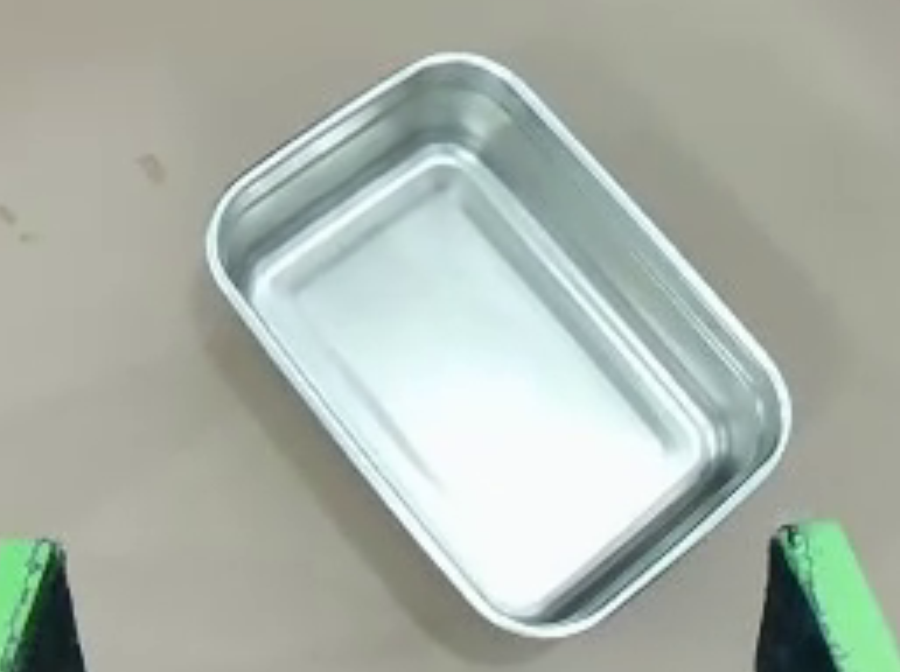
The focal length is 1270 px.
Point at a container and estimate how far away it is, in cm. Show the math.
Position in the image: (499, 337)
Edge pixels: (352, 459), (640, 215)
Apparent size = √((640 - 352)² + (459 - 215)²) = 377 px
Real size ≈ 12.9 cm
Distance = focal length · real size / apparent size = 1270 · 12.9 / 377 = 43.5 cm
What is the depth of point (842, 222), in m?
0.484
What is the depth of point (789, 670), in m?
0.119
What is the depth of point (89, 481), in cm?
43.2
